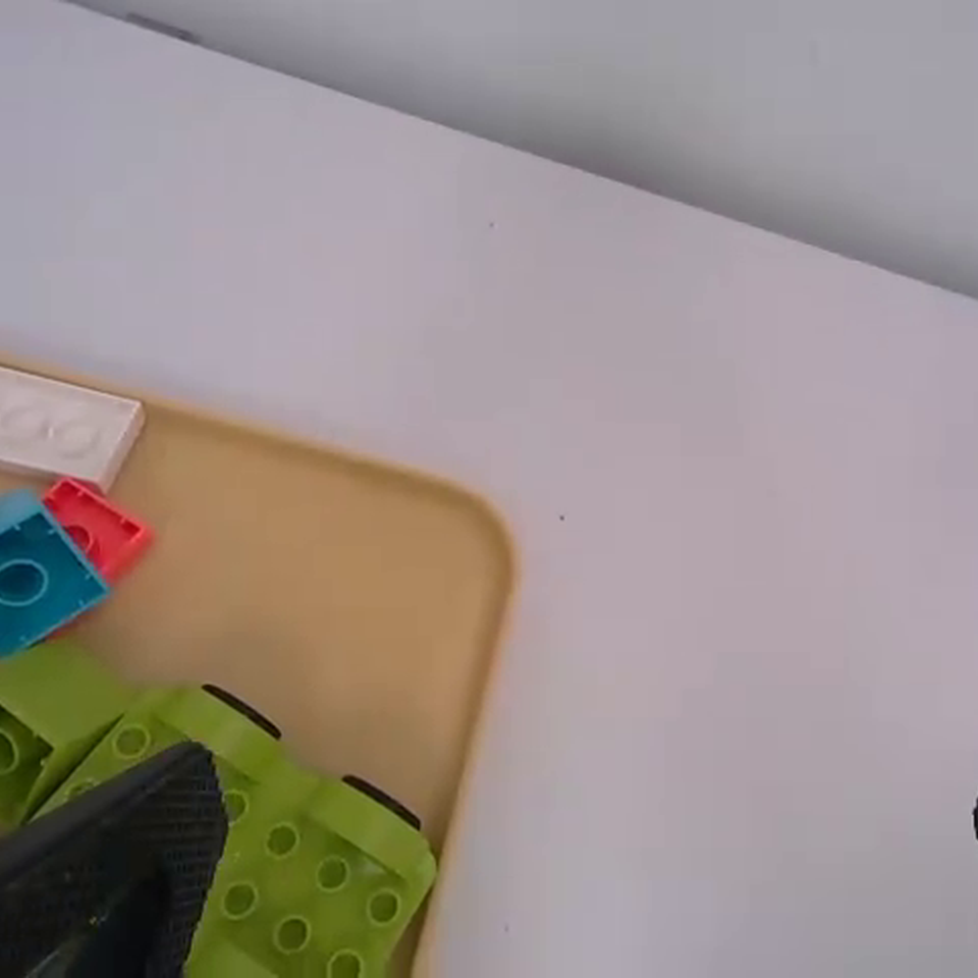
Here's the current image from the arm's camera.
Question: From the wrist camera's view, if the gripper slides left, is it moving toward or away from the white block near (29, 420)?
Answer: toward

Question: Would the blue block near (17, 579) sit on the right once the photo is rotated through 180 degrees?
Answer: yes

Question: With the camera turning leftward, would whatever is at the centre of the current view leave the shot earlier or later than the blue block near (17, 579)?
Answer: earlier

